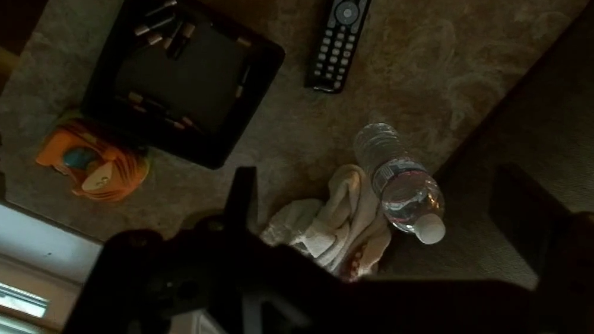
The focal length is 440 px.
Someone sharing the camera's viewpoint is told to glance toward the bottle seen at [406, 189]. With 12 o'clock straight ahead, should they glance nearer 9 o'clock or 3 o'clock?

3 o'clock

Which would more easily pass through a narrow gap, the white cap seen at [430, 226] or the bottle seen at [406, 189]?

the white cap

